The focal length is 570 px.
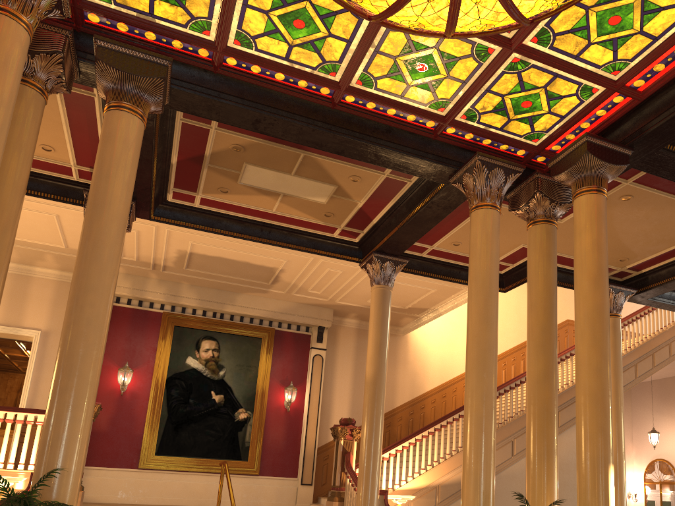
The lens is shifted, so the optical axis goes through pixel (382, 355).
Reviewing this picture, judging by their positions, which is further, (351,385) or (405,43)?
(351,385)

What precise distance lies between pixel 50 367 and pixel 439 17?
10866 millimetres

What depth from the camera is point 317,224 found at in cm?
928

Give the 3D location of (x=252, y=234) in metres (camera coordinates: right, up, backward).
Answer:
(-2.13, 1.94, -9.27)

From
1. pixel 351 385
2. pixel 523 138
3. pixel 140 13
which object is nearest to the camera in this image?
pixel 140 13

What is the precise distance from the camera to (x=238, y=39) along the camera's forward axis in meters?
5.44

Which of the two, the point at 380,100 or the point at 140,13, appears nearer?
the point at 140,13

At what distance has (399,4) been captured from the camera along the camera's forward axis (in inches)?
174

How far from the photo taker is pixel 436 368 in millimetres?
15561

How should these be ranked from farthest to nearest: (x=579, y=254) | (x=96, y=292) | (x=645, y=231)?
(x=645, y=231), (x=579, y=254), (x=96, y=292)

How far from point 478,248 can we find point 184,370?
8.44m

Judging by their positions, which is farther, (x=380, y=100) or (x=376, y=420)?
(x=376, y=420)

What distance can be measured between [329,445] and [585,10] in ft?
35.6

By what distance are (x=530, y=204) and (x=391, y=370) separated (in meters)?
8.50

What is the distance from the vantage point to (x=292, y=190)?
26.9 ft

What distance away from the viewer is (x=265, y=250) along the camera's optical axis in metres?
10.7

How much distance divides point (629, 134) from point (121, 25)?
17.2 ft

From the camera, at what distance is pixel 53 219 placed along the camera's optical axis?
983 centimetres

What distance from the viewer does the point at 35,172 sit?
8058 millimetres

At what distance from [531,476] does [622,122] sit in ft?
13.1

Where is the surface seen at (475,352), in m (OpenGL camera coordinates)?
(1.02, 0.02, -6.28)

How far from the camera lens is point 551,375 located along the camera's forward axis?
6.54 meters

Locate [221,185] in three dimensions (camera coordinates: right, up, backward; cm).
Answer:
(-233, 243, -819)
